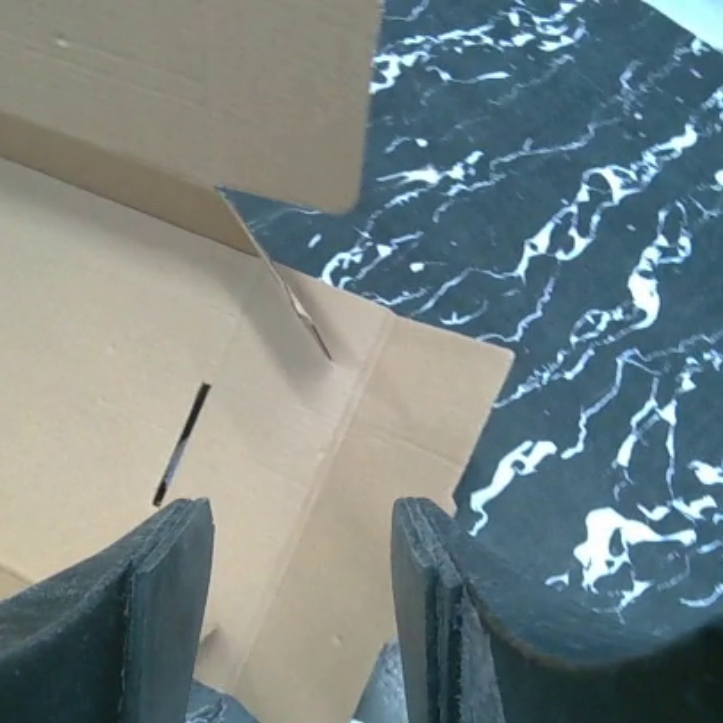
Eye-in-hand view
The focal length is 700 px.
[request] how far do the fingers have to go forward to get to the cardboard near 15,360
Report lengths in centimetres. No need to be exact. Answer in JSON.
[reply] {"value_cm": 16}
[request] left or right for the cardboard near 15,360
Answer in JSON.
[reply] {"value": "left"}
